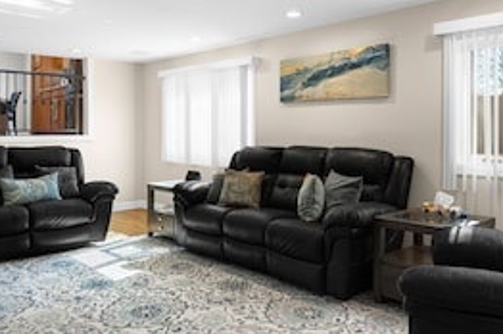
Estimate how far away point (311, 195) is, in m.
4.037
